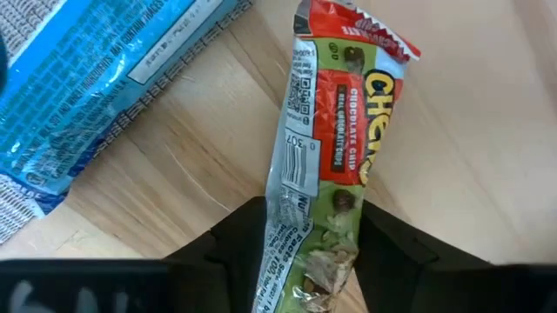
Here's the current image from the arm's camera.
Question: i need the depth for the red-and-green bar near <335, 175>
[A] 358 millimetres
[B] 81 millimetres
[C] 39 millimetres
[D] 171 millimetres
Answer: B

Question: Which of these two is further from the camera: the blue bar near <105, 78>, pixel <451, 143>?
[A] pixel <451, 143>
[B] the blue bar near <105, 78>
Answer: A

Question: distance from camera to pixel <180, 144>?
[A] 169 millimetres
[B] 278 millimetres
[C] 459 millimetres
[D] 102 millimetres
Answer: D

Question: how far between the blue bar near <105, 78> and pixel <451, 143>
[A] 63 millimetres
[B] 423 millimetres
[C] 119 millimetres
[D] 224 millimetres
Answer: C

Question: From where this photo was taken, how far away is pixel <135, 183>?
[A] 219 millimetres
[B] 106 millimetres
[C] 51 millimetres
Answer: B

Question: Give me the depth of pixel <259, 162>.
[A] 106 millimetres
[B] 520 millimetres
[C] 180 millimetres
[D] 306 millimetres
Answer: A

